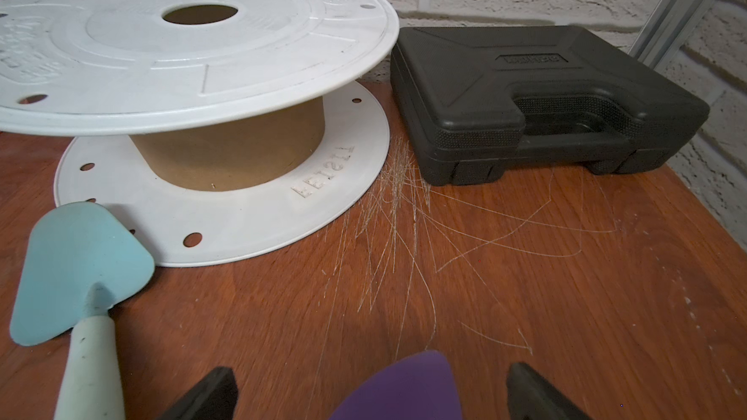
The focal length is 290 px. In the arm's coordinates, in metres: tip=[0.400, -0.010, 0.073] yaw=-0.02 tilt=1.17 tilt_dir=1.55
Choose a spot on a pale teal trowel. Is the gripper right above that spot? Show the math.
Pale teal trowel: pixel (87, 265)
Going straight down, the gripper lands at: (375, 417)
Gap right in the image ≈ -0.187 m
Gap up in the image ≈ 0.073 m
Image right, in the arm's axes = (cos(yaw), sin(yaw)) = (cos(-0.02), sin(-0.02)) = (1.000, -0.020)
Image up, in the arm's axes = (-sin(yaw), cos(yaw)) = (0.020, 1.000)
Move = gap right × image right + gap up × image up = -0.187 × (1.000, -0.020) + 0.073 × (0.020, 1.000) = (-0.186, 0.077) m
New position = tip + move = (0.400, -0.010) + (-0.186, 0.077) = (0.214, 0.067) m
Distance to move = √((-0.186)² + 0.077²) = 0.201 m
Lined up (within 0.02 m)? 0.201 ≥ 0.02, so no
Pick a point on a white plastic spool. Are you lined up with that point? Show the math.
White plastic spool: pixel (79, 41)
Going straight down, the gripper lands at: (375, 417)
Gap right in the image ≈ -0.183 m
Gap up in the image ≈ 0.166 m
Image right, in the arm's axes = (cos(yaw), sin(yaw)) = (cos(-0.02), sin(-0.02)) = (1.000, -0.020)
Image up, in the arm's axes = (-sin(yaw), cos(yaw)) = (0.020, 1.000)
Move = gap right × image right + gap up × image up = -0.183 × (1.000, -0.020) + 0.166 × (0.020, 1.000) = (-0.180, 0.170) m
New position = tip + move = (0.400, -0.010) + (-0.180, 0.170) = (0.220, 0.160) m
Distance to move = √((-0.180)² + 0.170²) = 0.248 m
Lined up (within 0.02 m)? 0.248 ≥ 0.02, so no
